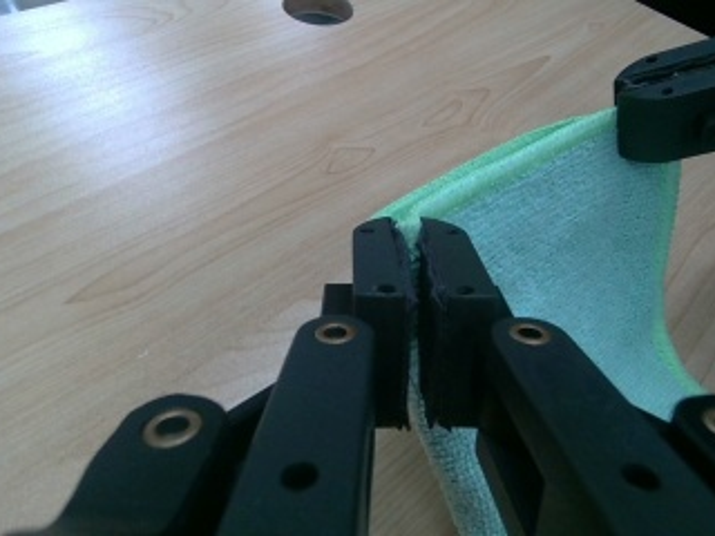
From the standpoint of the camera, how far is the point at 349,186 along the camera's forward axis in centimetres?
23.8

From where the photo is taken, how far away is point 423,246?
0.096 m

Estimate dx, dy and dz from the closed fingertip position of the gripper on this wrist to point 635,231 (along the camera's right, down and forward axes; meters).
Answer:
(0.073, -0.013, 0.036)

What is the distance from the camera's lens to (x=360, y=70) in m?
0.298

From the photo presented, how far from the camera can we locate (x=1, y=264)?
193mm

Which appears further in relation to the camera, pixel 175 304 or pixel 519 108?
pixel 519 108

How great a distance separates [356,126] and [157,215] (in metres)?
0.114

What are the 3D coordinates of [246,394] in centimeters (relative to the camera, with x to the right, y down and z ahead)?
(-3.9, 4.4, 17.2)

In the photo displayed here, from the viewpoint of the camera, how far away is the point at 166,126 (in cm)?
25.0

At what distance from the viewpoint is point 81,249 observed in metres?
0.201

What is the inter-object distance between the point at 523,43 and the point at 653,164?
0.238m

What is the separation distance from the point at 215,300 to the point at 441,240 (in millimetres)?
124

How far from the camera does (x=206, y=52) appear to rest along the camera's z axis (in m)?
0.292

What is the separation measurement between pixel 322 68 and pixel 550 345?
267mm

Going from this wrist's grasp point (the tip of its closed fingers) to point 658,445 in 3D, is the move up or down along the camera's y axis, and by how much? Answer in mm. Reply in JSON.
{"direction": "down", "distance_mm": 17}

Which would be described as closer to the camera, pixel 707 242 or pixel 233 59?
pixel 707 242

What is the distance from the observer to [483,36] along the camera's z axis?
0.339 metres

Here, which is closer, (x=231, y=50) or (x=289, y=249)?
(x=289, y=249)

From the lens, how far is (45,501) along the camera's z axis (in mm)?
147

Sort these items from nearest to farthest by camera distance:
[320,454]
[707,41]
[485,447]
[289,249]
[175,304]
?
[320,454] < [485,447] < [707,41] < [175,304] < [289,249]

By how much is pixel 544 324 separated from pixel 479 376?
0.047 feet

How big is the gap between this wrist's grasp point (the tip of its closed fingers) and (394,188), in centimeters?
13.5

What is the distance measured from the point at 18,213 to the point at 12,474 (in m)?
0.111

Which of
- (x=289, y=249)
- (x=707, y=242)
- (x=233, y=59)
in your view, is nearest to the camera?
(x=289, y=249)

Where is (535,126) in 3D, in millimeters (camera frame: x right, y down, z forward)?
(105, -84, 283)

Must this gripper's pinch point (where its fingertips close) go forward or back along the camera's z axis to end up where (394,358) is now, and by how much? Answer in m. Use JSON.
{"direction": "back", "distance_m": 0.029}

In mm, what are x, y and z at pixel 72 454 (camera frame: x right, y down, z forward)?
(-90, 59, 155)
